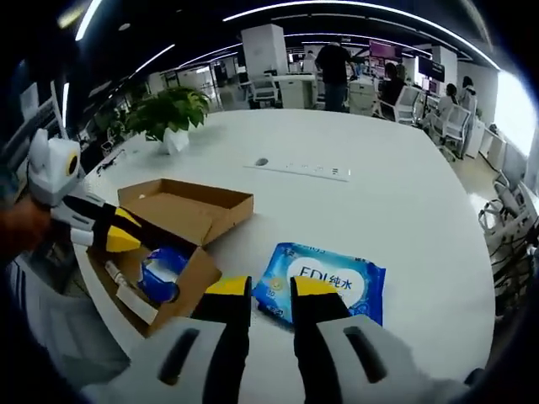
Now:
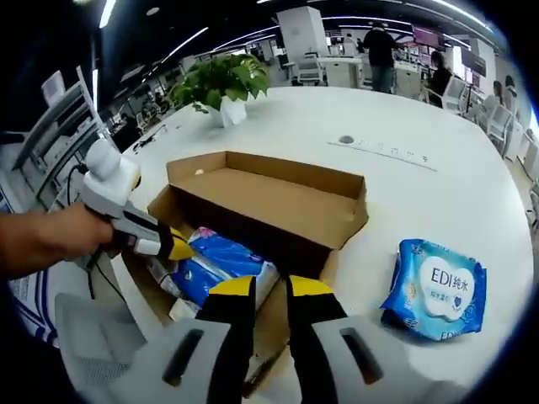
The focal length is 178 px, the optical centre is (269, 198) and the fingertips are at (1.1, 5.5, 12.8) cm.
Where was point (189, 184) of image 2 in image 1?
[132, 206]
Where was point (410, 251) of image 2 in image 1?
[280, 252]
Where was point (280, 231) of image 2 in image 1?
[175, 235]
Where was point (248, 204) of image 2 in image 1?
[164, 219]
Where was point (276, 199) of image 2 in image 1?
[184, 215]
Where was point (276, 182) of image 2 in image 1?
[193, 202]
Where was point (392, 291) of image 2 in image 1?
[260, 284]
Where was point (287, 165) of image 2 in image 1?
[201, 189]
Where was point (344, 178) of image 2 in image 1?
[236, 196]
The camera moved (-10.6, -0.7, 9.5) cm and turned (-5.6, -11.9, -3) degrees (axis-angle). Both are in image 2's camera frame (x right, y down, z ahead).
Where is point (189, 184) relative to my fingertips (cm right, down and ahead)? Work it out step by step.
In image 1: (132, 206)
Lens distortion: too large to triangulate
Estimated depth ≈ 28.6 cm
Right of the camera ≈ -13.9 cm
Down from the camera ≈ -2.4 cm
Offset = (right, down, depth) - fingertips = (-13.9, -2.4, 28.6) - (1.1, 5.5, 12.8) = (-15.0, -7.9, 15.8) cm
Between the fingers? no
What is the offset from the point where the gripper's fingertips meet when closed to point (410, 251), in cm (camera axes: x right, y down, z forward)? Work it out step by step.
In image 1: (280, 252)
Lens distortion: too large to triangulate
Estimated depth ≈ 15.7 cm
Right of the camera ≈ 16.9 cm
Down from the camera ≈ 6.3 cm
Offset = (right, down, depth) - fingertips = (16.9, 6.3, 15.7) - (1.1, 5.5, 12.8) = (15.8, 0.8, 2.9) cm
Between the fingers? no
